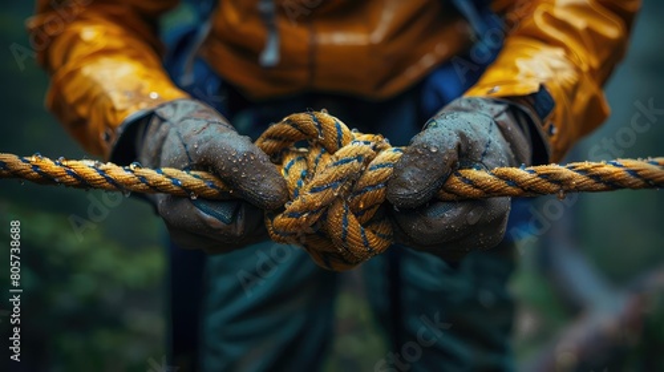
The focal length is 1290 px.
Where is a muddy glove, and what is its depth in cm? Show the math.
Pixel: (219, 157)
Edge pixels: (160, 106), (256, 241)
Size in pixels = sqrt((256 - 160)^2 + (241 - 106)^2) = 166 px
True size ≈ 12.9 cm
Distance from the camera = focal length * true size / size in pixels = 1290 * 12.9 / 166 = 100.2 cm
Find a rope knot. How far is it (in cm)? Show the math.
Pixel: (331, 189)
Edge pixels: (306, 113), (356, 263)
Size in pixels = sqrt((356 - 306)^2 + (263 - 113)^2) = 158 px
True size ≈ 12.1 cm
Distance from the camera = focal length * true size / size in pixels = 1290 * 12.1 / 158 = 98.8 cm
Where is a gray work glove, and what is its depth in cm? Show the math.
Pixel: (449, 154)
Edge pixels: (417, 249), (498, 100)
Size in pixels = sqrt((498 - 417)^2 + (249 - 100)^2) = 170 px
True size ≈ 12.9 cm
Distance from the camera = focal length * true size / size in pixels = 1290 * 12.9 / 170 = 97.9 cm
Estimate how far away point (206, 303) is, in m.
1.296
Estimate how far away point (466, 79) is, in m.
1.255
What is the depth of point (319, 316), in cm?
131.8
